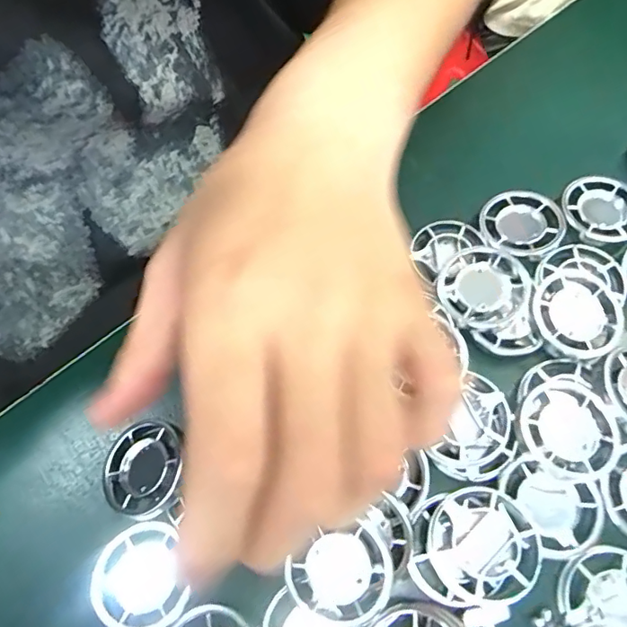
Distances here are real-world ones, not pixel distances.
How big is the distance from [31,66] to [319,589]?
9.01 inches

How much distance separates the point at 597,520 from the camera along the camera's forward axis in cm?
20.2

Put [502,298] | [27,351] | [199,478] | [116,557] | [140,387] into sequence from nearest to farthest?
[199,478]
[140,387]
[116,557]
[502,298]
[27,351]

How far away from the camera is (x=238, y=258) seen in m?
0.139

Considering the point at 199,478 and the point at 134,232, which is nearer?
the point at 199,478

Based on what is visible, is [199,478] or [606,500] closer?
[199,478]

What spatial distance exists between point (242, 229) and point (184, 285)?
0.023 m

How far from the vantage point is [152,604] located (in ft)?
0.640

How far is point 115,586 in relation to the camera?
0.197 meters

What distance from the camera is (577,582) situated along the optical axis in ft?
0.636

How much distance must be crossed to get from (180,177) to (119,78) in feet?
0.236

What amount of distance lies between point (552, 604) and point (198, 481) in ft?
0.499

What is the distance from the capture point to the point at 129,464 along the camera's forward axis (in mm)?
214

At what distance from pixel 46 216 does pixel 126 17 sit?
0.107 meters

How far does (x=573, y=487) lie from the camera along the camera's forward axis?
0.207 metres

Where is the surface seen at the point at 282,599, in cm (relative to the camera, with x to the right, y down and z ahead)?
(-1.2, 10.7, 19.5)

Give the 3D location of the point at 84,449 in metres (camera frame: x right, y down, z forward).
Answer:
(-0.102, 0.060, 0.231)

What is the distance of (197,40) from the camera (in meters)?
0.272

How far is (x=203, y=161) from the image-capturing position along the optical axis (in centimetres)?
31.2

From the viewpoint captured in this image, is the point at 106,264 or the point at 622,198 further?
the point at 106,264

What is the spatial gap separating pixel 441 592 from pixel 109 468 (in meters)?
0.140

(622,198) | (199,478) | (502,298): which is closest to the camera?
(199,478)

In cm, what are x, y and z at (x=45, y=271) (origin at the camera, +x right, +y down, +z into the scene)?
(-15.0, -2.3, 28.9)
